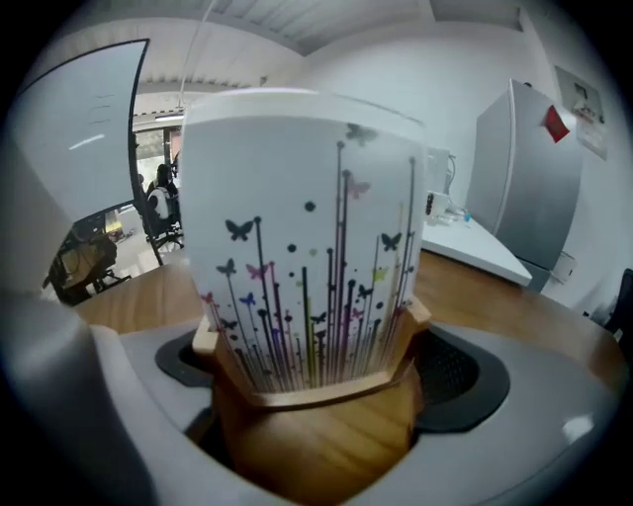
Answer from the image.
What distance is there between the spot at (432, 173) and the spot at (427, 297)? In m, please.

~0.526 metres.

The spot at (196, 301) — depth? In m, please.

~0.139 metres.

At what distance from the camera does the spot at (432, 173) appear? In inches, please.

~17.0 inches.

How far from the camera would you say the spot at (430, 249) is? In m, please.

~0.247 metres.

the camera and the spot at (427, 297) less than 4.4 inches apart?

No.

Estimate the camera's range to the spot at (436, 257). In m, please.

~0.233 metres.

